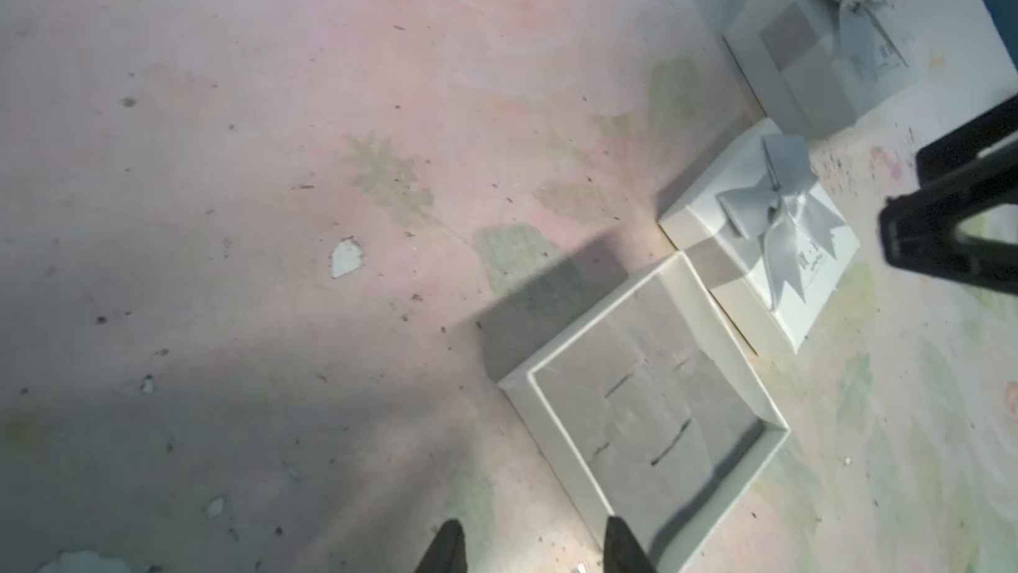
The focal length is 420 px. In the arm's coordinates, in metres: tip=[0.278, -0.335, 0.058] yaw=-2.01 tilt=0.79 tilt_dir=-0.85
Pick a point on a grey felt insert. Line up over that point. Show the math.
Grey felt insert: at (659, 423)
Where the gripper would land: (483, 489)
Error right in the image ~ 0.063 m
Error up in the image ~ 0.019 m
Image right, in the arm's axes = (cos(yaw), sin(yaw)) = (cos(-2.01), sin(-2.01)) = (-0.425, -0.905)
Image up, in the arm's axes = (-sin(yaw), cos(yaw)) = (0.905, -0.425)
Move = error right * image right + error up * image up = 0.063 * (-0.425, -0.905) + 0.019 * (0.905, -0.425) = (-0.010, -0.065) m
New position = tip + move = (0.278, -0.335) + (-0.010, -0.065) = (0.268, -0.400) m
Distance to move = sqrt((-0.010)**2 + (-0.065)**2) = 0.066 m
Lined up already (within 0.02 m)? 0.066 >= 0.02, so no
